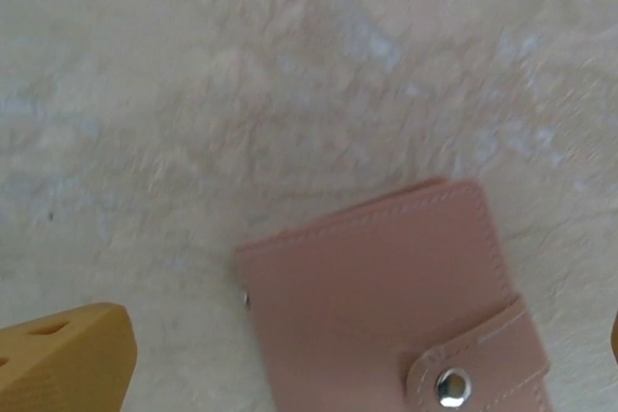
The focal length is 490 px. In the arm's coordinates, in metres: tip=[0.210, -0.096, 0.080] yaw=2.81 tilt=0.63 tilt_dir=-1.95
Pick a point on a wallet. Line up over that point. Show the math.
Wallet: at (388, 326)
Spot straight below the gripper: (361, 289)
Gap right in the picture: about 0.008 m
Gap up in the picture: about -0.010 m
Picture right, in the arm's axes = (cos(yaw), sin(yaw)) = (cos(2.81), sin(2.81)) = (-0.946, 0.326)
Picture up, in the arm's axes = (-sin(yaw), cos(yaw)) = (-0.326, -0.946)
Move = gap right * picture right + gap up * picture up = 0.008 * (-0.946, 0.326) + (-0.010) * (-0.326, -0.946) = (-0.004, 0.012) m
New position = tip + move = (0.210, -0.096) + (-0.004, 0.012) = (0.206, -0.084) m
Distance to move = sqrt((-0.004)^2 + 0.012^2) = 0.013 m
Lined up before the move (within 0.02 m)? 0.013 < 0.02, so yes
